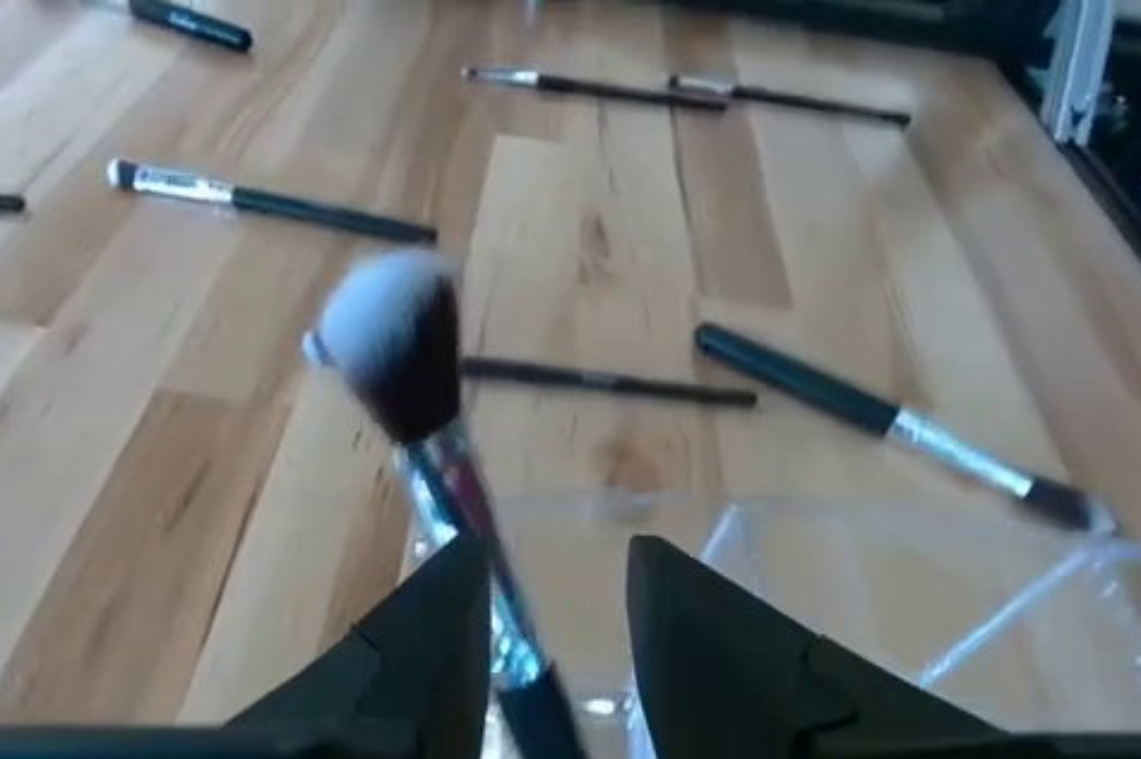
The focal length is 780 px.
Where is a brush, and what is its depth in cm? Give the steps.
Location: (1065, 505)
Edge pixels: (696, 330), (1112, 528)
Size in pixels = √((1112 − 696)² + (528 − 330)²) = 461 px
Actual size ≈ 15.1 cm
Distance = focal length × actual size / size in pixels = 780 × 15.1 / 461 = 25.5 cm
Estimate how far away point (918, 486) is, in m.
0.26
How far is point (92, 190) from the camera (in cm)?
30.9
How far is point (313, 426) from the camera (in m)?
0.24
